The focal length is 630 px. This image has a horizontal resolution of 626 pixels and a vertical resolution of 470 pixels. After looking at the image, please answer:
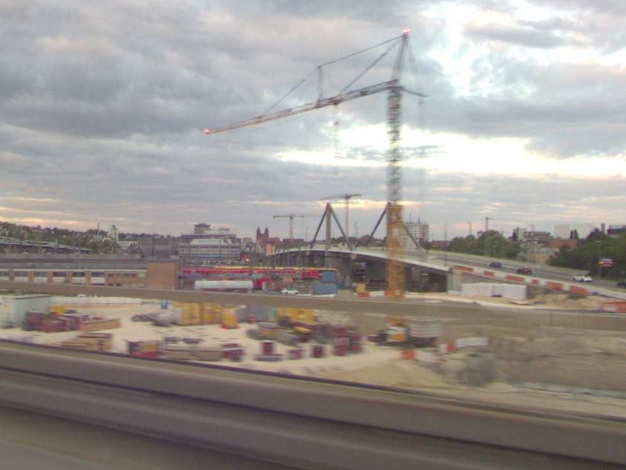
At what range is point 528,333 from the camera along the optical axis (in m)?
82.5

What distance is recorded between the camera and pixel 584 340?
3149 inches

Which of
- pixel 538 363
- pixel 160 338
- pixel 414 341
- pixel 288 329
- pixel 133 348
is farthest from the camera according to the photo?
pixel 538 363

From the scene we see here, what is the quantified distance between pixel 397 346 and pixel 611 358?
77.6 ft

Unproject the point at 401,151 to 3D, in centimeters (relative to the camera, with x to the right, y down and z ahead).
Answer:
(1012, -953, 7753)

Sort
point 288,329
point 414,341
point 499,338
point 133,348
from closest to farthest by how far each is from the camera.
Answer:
point 133,348
point 288,329
point 414,341
point 499,338

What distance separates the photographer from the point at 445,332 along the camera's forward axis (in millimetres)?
84455

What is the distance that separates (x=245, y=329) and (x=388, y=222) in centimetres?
2237

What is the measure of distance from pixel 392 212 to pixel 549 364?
24276 millimetres

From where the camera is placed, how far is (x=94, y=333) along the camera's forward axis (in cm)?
5118

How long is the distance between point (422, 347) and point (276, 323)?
16.8 m

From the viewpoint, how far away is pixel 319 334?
5885 centimetres

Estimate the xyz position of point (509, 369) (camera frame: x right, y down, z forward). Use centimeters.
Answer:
(2248, 1515, 7918)

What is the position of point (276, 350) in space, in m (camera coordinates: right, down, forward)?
(-3.27, 9.53, 54.03)

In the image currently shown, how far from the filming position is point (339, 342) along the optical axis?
5234 centimetres

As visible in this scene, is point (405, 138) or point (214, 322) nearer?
point (214, 322)

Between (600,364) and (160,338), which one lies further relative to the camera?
(600,364)

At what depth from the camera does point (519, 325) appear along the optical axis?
84.8 meters

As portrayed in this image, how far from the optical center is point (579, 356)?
259ft

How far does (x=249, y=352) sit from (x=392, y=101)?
37.3 metres

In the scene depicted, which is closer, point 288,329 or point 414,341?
point 288,329

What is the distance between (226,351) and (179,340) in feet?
29.0

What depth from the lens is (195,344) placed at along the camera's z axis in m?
55.2
